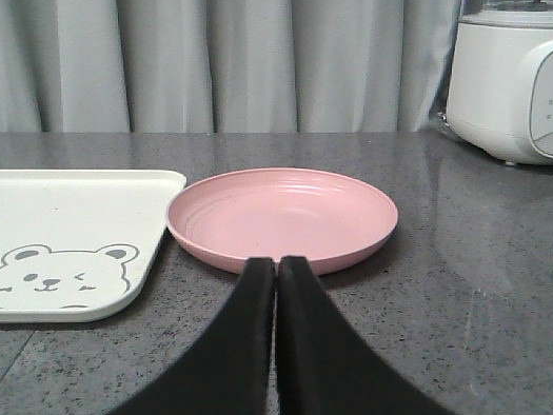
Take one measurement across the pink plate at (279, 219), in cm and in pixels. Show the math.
Real size ≈ 19.0 cm
Opposite edges: (167, 218), (396, 221)
Size in pixels = sqrt((396 - 167)^2 + (221 - 218)^2) = 229 px
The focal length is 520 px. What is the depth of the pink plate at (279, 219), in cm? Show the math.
Depth = focal length * real size / size in pixels = 520 * 19.0 / 229 = 43.1 cm
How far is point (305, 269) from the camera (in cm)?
10.9
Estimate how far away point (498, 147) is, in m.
0.639
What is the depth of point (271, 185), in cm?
53.6
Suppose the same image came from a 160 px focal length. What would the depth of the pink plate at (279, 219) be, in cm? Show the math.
Depth = focal length * real size / size in pixels = 160 * 19.0 / 229 = 13.3 cm
